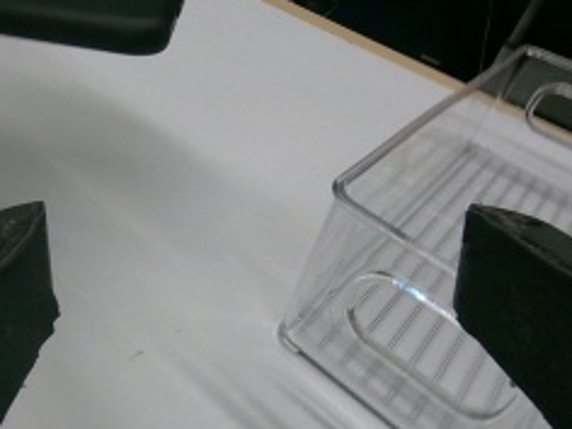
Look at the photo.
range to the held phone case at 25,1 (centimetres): 14.8
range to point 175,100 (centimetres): 32.8
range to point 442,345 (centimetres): 23.0
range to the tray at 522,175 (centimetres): 37.6
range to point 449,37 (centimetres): 186.9
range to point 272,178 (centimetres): 29.2
